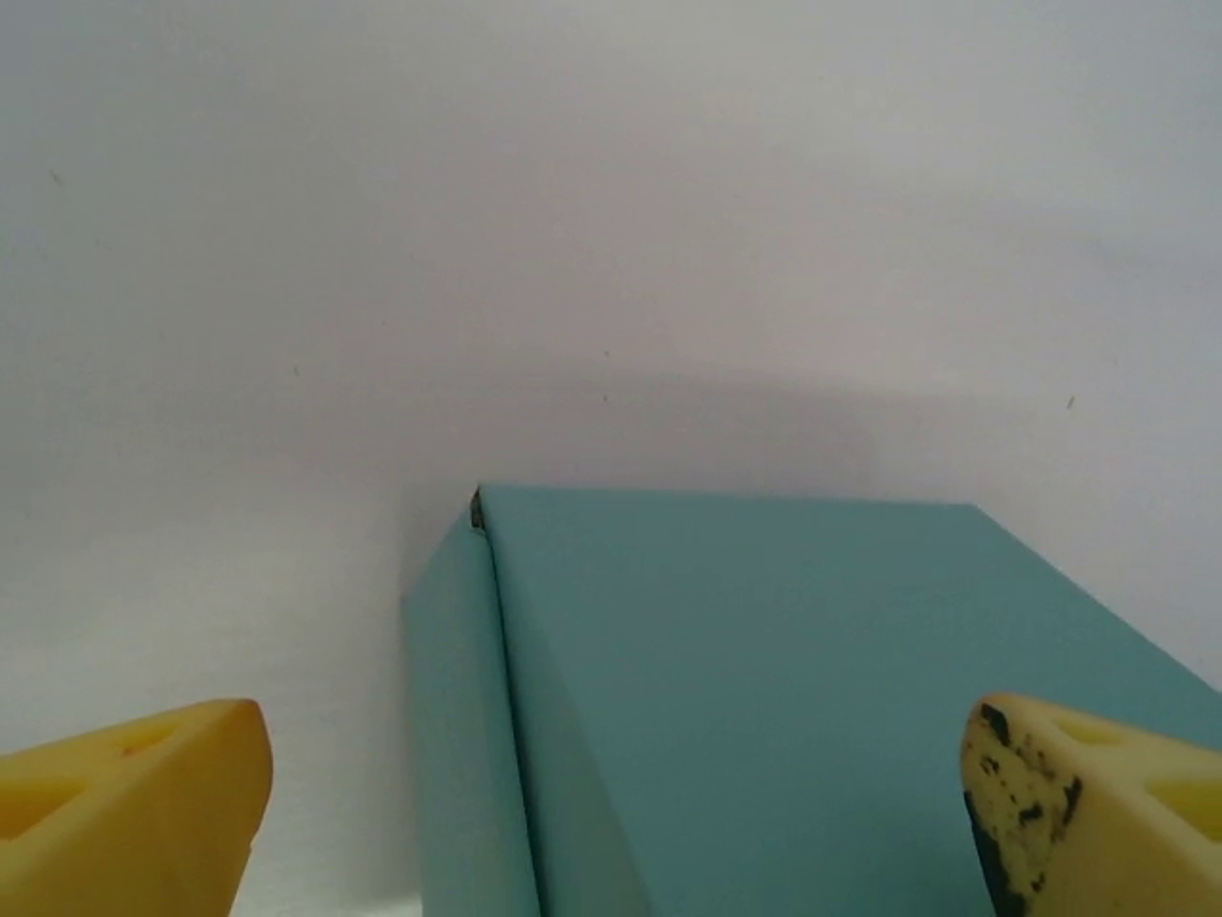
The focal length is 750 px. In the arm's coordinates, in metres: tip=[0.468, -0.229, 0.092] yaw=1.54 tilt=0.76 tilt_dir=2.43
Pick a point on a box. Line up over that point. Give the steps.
Box: pixel (764, 709)
Where the gripper would land: (575, 716)
Error right in the image ≈ 0.026 m
Error up in the image ≈ -0.001 m
Image right, in the arm's axes = (cos(yaw), sin(yaw)) = (cos(1.54), sin(1.54)) = (0.031, 1.000)
Image up, in the arm's axes = (-sin(yaw), cos(yaw)) = (-1.000, 0.031)
Move = error right * image right + error up * image up = 0.026 * (0.031, 1.000) + (-0.001) * (-1.000, 0.031) = (0.002, 0.026) m
Goal = tip + move = (0.468, -0.229) + (0.002, 0.026) = (0.470, -0.203) m
Distance to move = sqrt(0.002^2 + 0.026^2) = 0.026 m
Lined up to begin with (within 0.02 m)? 0.026 >= 0.02, so no
